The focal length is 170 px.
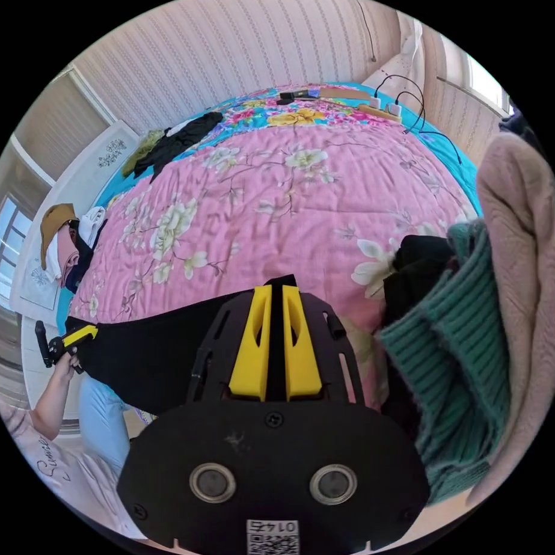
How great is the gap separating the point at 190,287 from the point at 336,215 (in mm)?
269

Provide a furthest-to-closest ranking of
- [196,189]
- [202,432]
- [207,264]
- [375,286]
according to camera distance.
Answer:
[196,189]
[207,264]
[375,286]
[202,432]

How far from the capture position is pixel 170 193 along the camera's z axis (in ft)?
1.346

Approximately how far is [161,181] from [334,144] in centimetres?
55.4

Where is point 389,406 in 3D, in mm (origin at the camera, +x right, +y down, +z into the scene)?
(133, 148, 136)

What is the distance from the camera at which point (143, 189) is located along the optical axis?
1.641 ft

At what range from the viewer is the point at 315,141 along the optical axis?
0.345 metres

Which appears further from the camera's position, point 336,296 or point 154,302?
point 154,302

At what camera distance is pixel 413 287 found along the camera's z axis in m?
0.116

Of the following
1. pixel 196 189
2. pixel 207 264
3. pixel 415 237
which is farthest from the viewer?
pixel 196 189

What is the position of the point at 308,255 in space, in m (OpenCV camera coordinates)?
(0.043, -0.031, 0.237)

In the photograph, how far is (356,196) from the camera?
0.261 m

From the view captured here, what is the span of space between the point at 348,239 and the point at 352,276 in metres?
0.060

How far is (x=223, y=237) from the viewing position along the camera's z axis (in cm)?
28.8

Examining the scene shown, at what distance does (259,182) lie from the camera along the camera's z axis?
32.1 cm

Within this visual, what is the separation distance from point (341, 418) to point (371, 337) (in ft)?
0.541

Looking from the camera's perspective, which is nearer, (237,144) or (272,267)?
(272,267)

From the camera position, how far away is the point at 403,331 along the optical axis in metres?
0.093

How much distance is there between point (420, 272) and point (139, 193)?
83.6 centimetres

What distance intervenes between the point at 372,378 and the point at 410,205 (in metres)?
0.293

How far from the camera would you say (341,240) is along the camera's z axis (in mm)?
235

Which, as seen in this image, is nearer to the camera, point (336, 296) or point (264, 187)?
point (336, 296)

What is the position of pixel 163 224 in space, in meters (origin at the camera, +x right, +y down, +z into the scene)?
(-0.296, -0.142, 0.372)
